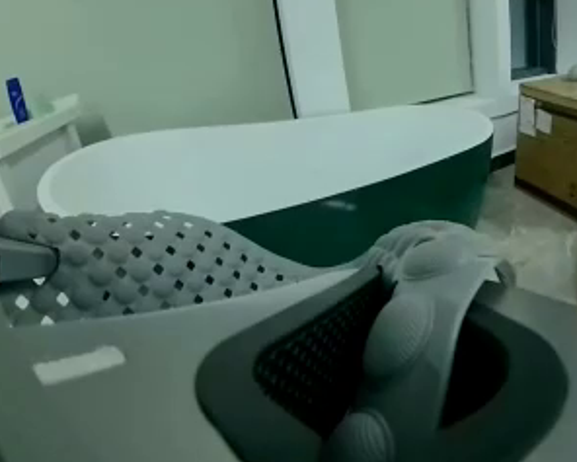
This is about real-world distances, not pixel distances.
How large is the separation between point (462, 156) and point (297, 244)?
17.16 inches

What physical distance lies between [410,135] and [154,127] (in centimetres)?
104.3

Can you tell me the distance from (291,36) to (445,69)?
0.80 meters

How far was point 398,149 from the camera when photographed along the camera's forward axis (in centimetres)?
102.4

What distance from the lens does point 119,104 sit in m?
1.15

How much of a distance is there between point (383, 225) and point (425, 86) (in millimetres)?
971

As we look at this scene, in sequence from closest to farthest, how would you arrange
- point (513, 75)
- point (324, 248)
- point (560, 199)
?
1. point (324, 248)
2. point (560, 199)
3. point (513, 75)

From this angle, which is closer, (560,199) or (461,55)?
(560,199)

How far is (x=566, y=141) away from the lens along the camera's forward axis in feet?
2.39

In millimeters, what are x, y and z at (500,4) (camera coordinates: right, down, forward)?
(900, -976, 803)

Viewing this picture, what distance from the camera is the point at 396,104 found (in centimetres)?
121.2

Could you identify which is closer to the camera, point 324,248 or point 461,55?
point 324,248

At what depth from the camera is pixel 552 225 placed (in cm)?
89.3

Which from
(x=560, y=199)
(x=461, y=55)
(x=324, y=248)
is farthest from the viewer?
(x=461, y=55)

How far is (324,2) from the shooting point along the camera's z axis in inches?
33.44

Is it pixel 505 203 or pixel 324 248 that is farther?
pixel 505 203

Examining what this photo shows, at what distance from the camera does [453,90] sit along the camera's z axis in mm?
1192

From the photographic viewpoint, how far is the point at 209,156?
0.99 meters

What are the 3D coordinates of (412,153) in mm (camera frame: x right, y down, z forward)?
(435, -266, 968)

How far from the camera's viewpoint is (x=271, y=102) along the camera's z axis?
1.20 meters

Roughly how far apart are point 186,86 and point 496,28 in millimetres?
1413

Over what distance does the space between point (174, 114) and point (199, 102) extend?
117 mm

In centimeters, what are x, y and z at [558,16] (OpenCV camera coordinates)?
(160.3, -123.3, 94.4)
